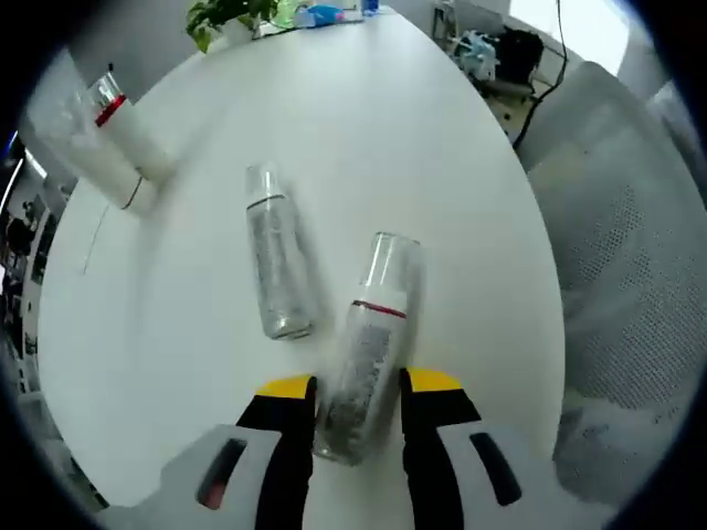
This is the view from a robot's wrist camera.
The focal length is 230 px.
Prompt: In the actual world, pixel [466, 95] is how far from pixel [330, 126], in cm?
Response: about 19.3cm

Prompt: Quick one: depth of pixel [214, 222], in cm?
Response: about 16.5cm

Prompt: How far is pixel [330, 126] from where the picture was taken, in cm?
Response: about 19.9cm

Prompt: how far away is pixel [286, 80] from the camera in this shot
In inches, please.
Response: about 10.0in

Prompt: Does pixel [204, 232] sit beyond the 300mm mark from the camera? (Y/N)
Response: N

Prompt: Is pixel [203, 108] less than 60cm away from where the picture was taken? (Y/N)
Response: Y

